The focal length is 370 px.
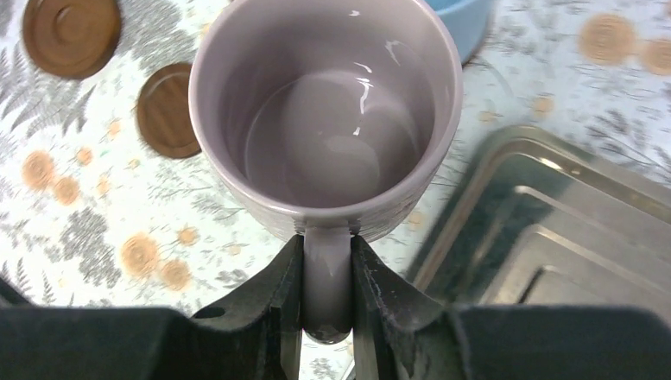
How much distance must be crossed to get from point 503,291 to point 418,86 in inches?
8.21

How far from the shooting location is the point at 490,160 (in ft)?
0.96

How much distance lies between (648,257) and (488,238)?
111mm

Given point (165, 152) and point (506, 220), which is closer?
point (506, 220)

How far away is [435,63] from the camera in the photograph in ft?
0.43

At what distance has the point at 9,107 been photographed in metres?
0.39

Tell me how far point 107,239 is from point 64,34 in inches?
8.33

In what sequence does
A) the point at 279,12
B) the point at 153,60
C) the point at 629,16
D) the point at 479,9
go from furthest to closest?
1. the point at 153,60
2. the point at 629,16
3. the point at 479,9
4. the point at 279,12

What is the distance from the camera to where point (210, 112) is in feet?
0.42

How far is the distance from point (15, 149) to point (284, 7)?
0.40 metres

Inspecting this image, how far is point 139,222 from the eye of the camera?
1.151 ft

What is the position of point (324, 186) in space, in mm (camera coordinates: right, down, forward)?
(-5, -2, 166)

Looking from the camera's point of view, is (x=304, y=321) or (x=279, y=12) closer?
(x=304, y=321)

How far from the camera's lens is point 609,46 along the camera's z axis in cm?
28.6

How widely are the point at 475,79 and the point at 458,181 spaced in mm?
83

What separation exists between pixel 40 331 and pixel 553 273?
0.32 meters

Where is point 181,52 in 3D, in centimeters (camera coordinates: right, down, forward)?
(-14.6, -13.0, 35.2)

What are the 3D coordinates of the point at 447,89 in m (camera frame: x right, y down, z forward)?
(0.037, -0.034, 0.126)

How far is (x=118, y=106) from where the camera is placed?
36.2 cm

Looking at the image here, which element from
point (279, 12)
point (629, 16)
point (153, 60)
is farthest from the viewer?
point (153, 60)

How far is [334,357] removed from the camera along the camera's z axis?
1.016 feet

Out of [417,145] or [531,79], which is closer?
[417,145]

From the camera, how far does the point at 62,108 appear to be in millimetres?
374
